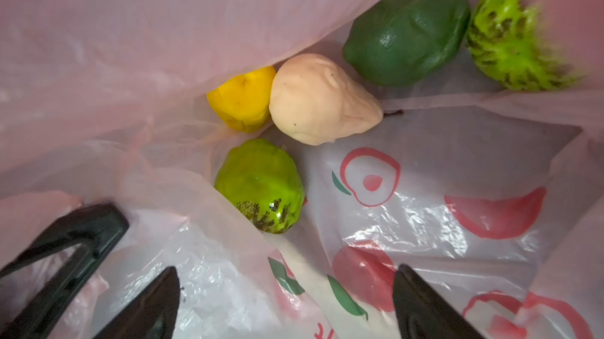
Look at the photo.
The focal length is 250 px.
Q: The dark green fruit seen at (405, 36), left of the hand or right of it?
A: right
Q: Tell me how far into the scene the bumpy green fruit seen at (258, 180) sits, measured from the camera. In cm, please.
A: 19.0
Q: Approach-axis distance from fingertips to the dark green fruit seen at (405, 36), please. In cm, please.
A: 10.7
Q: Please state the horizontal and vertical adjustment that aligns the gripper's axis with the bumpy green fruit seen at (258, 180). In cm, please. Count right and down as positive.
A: -1.6, 2.5
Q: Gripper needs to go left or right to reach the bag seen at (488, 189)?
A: right
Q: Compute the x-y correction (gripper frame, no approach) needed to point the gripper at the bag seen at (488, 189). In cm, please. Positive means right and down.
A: 15.1, 2.6
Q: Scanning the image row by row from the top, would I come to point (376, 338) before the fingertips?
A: no
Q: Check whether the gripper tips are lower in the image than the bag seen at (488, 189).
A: yes
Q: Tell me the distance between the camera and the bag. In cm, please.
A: 18.3
